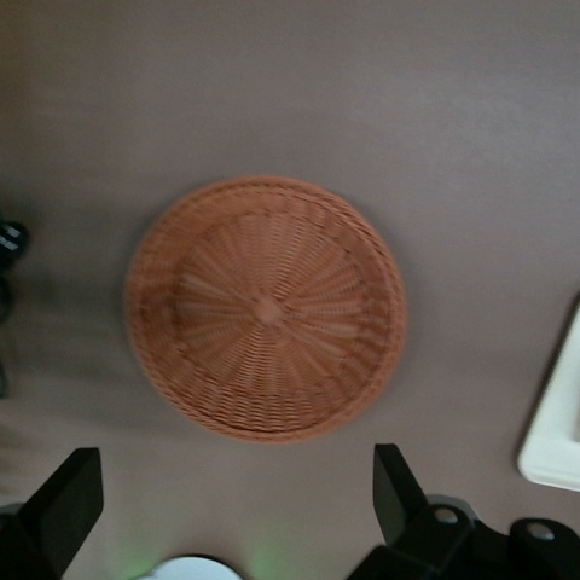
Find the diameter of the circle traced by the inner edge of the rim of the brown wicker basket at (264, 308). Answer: around 0.28 m
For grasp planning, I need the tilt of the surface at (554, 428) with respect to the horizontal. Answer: around 1°
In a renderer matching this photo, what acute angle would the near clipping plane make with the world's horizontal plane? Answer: around 16°
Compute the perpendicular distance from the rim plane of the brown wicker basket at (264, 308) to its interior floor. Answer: around 0.04 m
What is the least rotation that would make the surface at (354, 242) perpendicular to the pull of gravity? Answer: around 55°
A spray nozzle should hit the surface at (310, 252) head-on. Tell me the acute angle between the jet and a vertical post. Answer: around 2°
